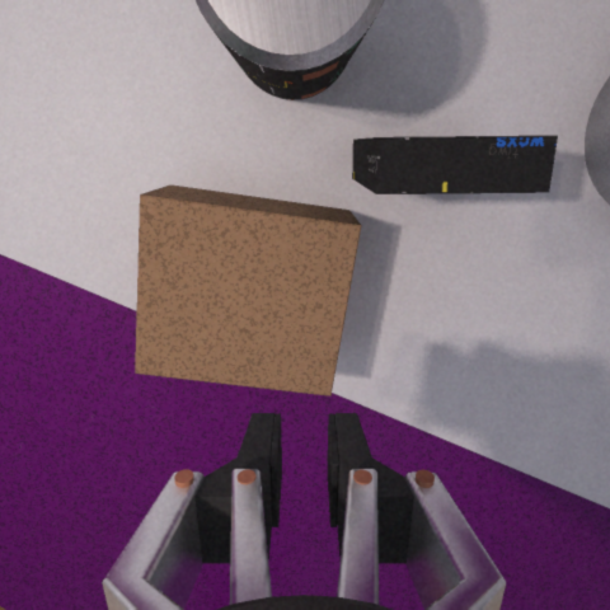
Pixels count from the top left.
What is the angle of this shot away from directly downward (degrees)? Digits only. 19
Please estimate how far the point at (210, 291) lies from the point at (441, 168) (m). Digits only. 0.127
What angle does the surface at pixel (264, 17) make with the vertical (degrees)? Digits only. 90
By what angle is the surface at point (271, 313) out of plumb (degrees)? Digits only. 90
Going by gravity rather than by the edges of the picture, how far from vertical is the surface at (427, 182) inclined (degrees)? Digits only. 90
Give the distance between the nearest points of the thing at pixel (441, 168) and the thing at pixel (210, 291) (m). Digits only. 0.018
